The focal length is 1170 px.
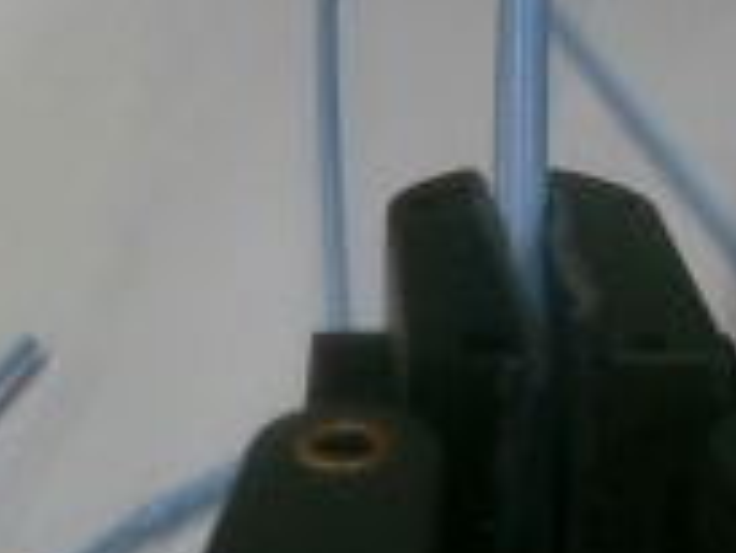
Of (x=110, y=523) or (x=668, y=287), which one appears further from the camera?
(x=110, y=523)

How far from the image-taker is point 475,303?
0.10 meters

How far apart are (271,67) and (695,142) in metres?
0.11

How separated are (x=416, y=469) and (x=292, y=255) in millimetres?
210

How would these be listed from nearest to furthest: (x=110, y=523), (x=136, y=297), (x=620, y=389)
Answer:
(x=620, y=389)
(x=110, y=523)
(x=136, y=297)

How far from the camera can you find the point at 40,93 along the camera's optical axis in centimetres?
31.9

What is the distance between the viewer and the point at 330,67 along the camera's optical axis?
0.32 meters

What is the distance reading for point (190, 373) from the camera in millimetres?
271

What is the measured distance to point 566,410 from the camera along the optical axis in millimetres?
90

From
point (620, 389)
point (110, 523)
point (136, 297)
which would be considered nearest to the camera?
point (620, 389)

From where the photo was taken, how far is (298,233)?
0.29 m

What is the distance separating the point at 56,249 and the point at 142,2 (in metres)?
0.08

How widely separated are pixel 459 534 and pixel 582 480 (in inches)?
0.42

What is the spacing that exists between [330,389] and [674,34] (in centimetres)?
24.3

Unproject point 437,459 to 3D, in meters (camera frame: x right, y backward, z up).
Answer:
(0.005, -0.079, -0.013)

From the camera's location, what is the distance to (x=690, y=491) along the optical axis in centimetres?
8.2

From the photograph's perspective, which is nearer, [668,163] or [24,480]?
[24,480]

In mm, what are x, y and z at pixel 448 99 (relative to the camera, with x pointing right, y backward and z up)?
(21, -307, 45)

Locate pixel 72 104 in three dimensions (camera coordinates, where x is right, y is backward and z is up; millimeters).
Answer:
(-77, -316, 45)

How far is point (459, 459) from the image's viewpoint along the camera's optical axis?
88 millimetres

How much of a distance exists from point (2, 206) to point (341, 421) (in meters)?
0.24

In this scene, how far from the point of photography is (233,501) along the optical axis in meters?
0.07
